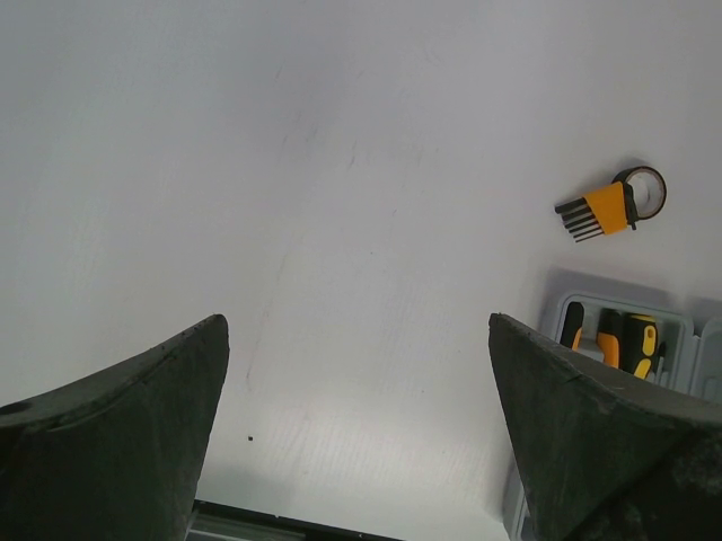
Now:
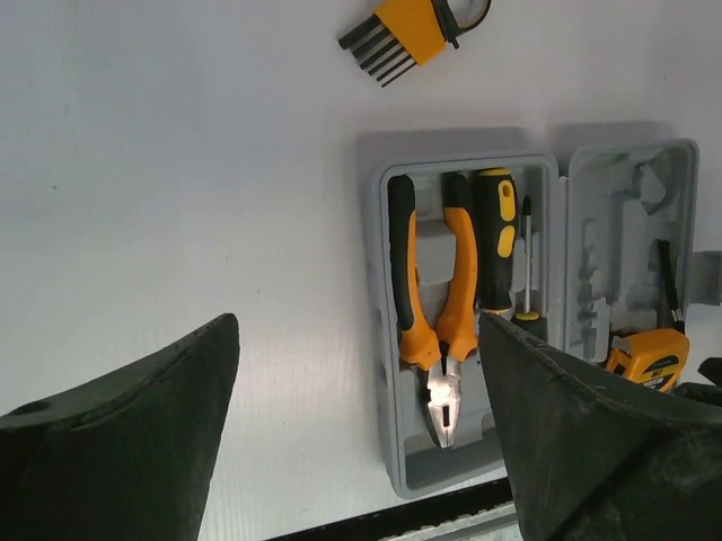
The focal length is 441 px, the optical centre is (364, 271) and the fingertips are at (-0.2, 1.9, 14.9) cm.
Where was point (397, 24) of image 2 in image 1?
[597, 206]
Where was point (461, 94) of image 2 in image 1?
[629, 258]
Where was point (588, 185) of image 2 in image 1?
[716, 349]
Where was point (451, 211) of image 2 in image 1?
[604, 336]
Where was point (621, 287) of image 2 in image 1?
out of view
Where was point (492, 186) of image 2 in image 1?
[640, 327]
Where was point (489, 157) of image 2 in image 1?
[641, 306]
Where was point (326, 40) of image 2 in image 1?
[547, 205]
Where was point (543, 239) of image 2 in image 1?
[670, 378]
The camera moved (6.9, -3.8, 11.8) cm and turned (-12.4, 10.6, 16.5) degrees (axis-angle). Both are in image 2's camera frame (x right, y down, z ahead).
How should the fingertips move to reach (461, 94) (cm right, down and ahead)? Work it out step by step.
In image 1: (629, 258)
Lens distortion: small
Corrected for the turn = (629, 258) rotated by (12.4, -10.6, -16.5) degrees = (511, 105)
Disparity in x = 511 - 461 = 50 px
Pixels from centre = 511 - 364 = 147 px
Depth = (focal length * move right - pixels from centre * move ahead) / disparity = (441 * 6.9 - 147 * 11.8) / 50 = (3042.9 - 1734.6) / 50 = 1308.3 / 50 = 26.2 cm
Right of the camera = (x - centre x) * depth / focal length = (461 - 364) * 26.2 / 441 = 5.8 cm
Down from the camera = (y - centre y) * depth / focal length = (94 - 271) * 26.2 / 441 = -10.5 cm
Offset = (right, down, depth) - fingertips = (5.8, -10.5, 26.2) - (-0.2, 1.9, 14.9) = (6.0, -12.4, 11.3) cm
Between the fingers? no
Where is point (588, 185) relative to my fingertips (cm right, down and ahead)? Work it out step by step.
In image 1: (716, 349)
Lens distortion: small
Corrected for the turn = (716, 349) rotated by (12.4, -10.6, -16.5) degrees = (595, 169)
Disparity in y = 169 - 185 = -16 px
Pixels from centre = 169 - 271 = -102 px
Depth = (focal length * move down - pixels from centre * move ahead) / disparity = (441 * (-3.8) - (-102) * 11.8) / (-16) = (-1675.8 - (-1203.6)) / (-16) = -472.2 / (-16) = 29.5 cm
Right of the camera ≈ 15.1 cm
Down from the camera ≈ -5.8 cm
Offset = (right, down, depth) - fingertips = (15.1, -5.8, 29.5) - (-0.2, 1.9, 14.9) = (15.3, -7.7, 14.6) cm
Between the fingers? no
